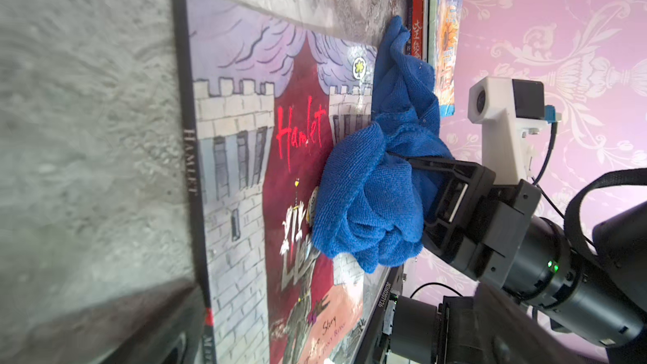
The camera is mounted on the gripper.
Operator: Quick one: lateral offset from the jaws to the cloth at x=375, y=200 in cm? Number only. Use signs: + is left.
Robot: -2.1
Operator: Forward distance along the gripper's pointing direction, fingertips to the cloth at x=375, y=200 in cm? Number only.
Robot: 7.2
